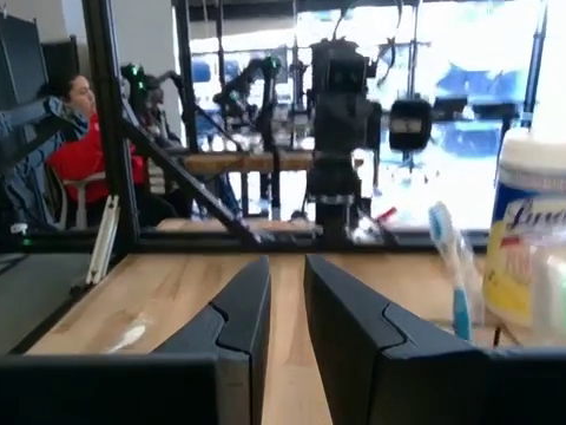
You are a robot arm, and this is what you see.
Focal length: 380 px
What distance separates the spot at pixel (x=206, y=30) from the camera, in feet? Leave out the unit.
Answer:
10.3
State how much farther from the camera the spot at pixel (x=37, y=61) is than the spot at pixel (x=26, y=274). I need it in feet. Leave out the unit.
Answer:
2.0
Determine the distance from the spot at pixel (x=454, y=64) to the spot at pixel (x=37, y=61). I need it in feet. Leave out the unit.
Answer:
13.2
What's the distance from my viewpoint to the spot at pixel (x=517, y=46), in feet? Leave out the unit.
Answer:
13.0
